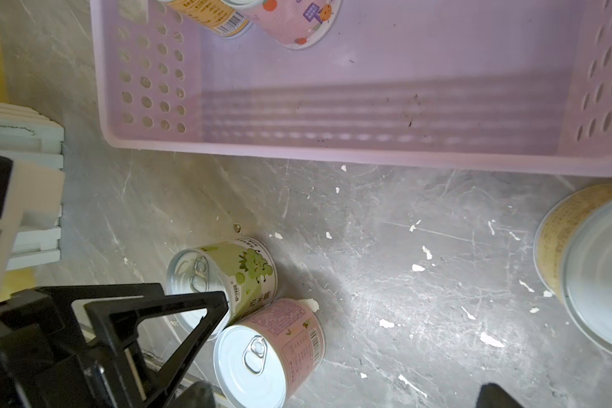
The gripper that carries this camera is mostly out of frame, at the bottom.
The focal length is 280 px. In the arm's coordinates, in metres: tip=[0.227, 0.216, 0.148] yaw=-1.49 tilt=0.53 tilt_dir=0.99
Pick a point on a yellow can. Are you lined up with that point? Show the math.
Yellow can: pixel (561, 222)
Where the gripper would land: (417, 278)
Error right in the picture ≈ 0.081 m
Error up in the picture ≈ 0.050 m
Picture right, in the arm's axes = (cos(yaw), sin(yaw)) = (cos(-1.49), sin(-1.49)) = (0.081, -0.997)
Picture up, in the arm's axes = (-sin(yaw), cos(yaw)) = (0.997, 0.081)
Move = error right × picture right + error up × picture up = 0.081 × (0.081, -0.997) + 0.050 × (0.997, 0.081) = (0.056, -0.077) m
New position = tip + move = (0.227, 0.216) + (0.056, -0.077) = (0.283, 0.139) m
Distance to move = √(0.056² + (-0.077)²) = 0.095 m
Lined up (within 0.02 m)? 0.095 ≥ 0.02, so no
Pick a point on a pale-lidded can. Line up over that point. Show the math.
Pale-lidded can: pixel (232, 267)
Where the gripper would land: (417, 278)
Error right in the picture ≈ -0.143 m
Error up in the picture ≈ 0.006 m
Picture right, in the arm's axes = (cos(yaw), sin(yaw)) = (cos(-1.49), sin(-1.49)) = (0.081, -0.997)
Picture up, in the arm's axes = (-sin(yaw), cos(yaw)) = (0.997, 0.081)
Move = error right × picture right + error up × picture up = -0.143 × (0.081, -0.997) + 0.006 × (0.997, 0.081) = (-0.006, 0.143) m
New position = tip + move = (0.227, 0.216) + (-0.006, 0.143) = (0.221, 0.359) m
Distance to move = √((-0.006)² + 0.143²) = 0.143 m
Already lined up (within 0.02 m)? 0.143 ≥ 0.02, so no
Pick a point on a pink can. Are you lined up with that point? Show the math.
Pink can: pixel (270, 349)
Where the gripper would land: (417, 278)
Error right in the picture ≈ -0.096 m
Error up in the picture ≈ -0.047 m
Picture right, in the arm's axes = (cos(yaw), sin(yaw)) = (cos(-1.49), sin(-1.49)) = (0.081, -0.997)
Picture up, in the arm's axes = (-sin(yaw), cos(yaw)) = (0.997, 0.081)
Move = error right × picture right + error up × picture up = -0.096 × (0.081, -0.997) + (-0.047) × (0.997, 0.081) = (-0.055, 0.092) m
New position = tip + move = (0.227, 0.216) + (-0.055, 0.092) = (0.172, 0.308) m
Distance to move = √((-0.055)² + 0.092²) = 0.107 m
Lined up (within 0.02 m)? 0.107 ≥ 0.02, so no
